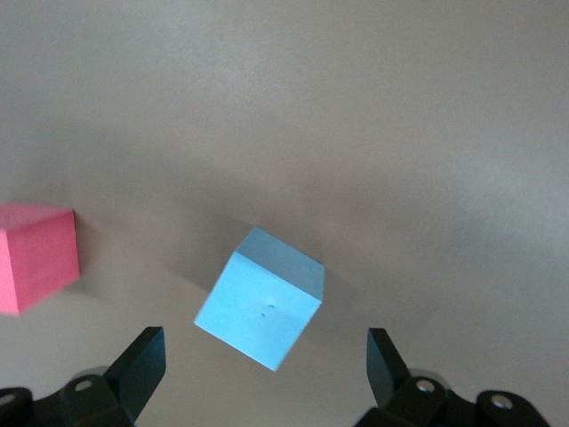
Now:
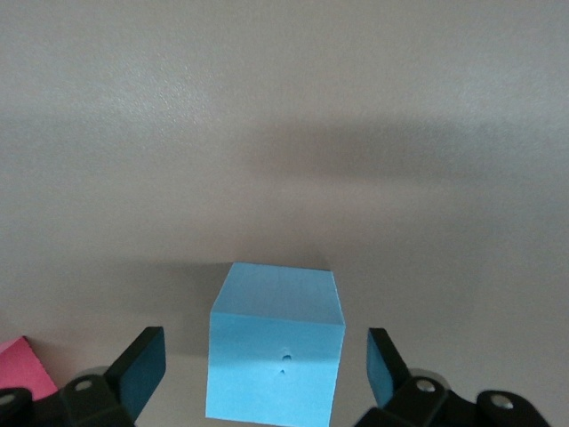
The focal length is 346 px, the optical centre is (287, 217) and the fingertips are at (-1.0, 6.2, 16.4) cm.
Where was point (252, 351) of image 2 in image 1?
[248, 291]
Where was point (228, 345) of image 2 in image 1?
[235, 279]
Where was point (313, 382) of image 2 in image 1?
[280, 332]
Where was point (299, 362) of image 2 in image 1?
[278, 313]
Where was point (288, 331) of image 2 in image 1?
[280, 288]
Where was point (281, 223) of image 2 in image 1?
[303, 214]
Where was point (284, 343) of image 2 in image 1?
[273, 295]
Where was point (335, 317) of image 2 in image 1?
[317, 294]
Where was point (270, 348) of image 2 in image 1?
[263, 294]
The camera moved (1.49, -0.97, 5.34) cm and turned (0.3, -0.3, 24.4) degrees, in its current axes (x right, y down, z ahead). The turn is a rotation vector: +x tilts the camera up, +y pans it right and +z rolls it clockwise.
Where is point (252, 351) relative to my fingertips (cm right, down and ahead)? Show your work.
Match in image 1: (248, 291)
Lens distortion: small
Corrected for the turn = (248, 291) rotated by (-0.3, 0.3, -24.4) degrees = (284, 302)
Parallax in y = 302 - 351 = -49 px
Pixels from centre = 302 - 217 = 85 px
Depth = (focal length · move down - pixels from centre · move ahead) / parallax = (346 · (-0.97) - 85 · 5.34) / (-49) = (-335.62 - 453.9) / (-49) = -789.52 / (-49) = 16.1 cm
Right of the camera = (x - centre x) · depth / focal length = (252 - 287) · 16.1 / 346 = -1.6 cm
Down from the camera = (y - centre y) · depth / focal length = (351 - 217) · 16.1 / 346 = 6.2 cm
From the fingertips = (right, down, depth) - fingertips = (-1.6, 6.2, 16.1) - (-1.0, 6.2, 16.4) = (-0.6, 0.0, -0.3) cm
Between the fingers? yes
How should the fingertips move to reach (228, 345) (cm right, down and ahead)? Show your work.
Match in image 1: (235, 279)
Lens distortion: small
Corrected for the turn = (235, 279) rotated by (-0.3, 0.3, -24.4) degrees = (267, 296)
Parallax in y = 296 - 345 = -49 px
Pixels from centre = 296 - 217 = 79 px
Depth = (focal length · move down - pixels from centre · move ahead) / parallax = (346 · (-0.97) - 79 · 5.34) / (-49) = (-335.62 - 421.86) / (-49) = -757.48 / (-49) = 15.5 cm
Right of the camera = (x - centre x) · depth / focal length = (228 - 287) · 15.5 / 346 = -2.6 cm
Down from the camera = (y - centre y) · depth / focal length = (345 - 217) · 15.5 / 346 = 5.7 cm
From the fingertips = (right, down, depth) - fingertips = (-2.6, 5.7, 15.5) - (-1.0, 6.2, 16.4) = (-1.6, -0.5, -0.9) cm
Between the fingers? yes
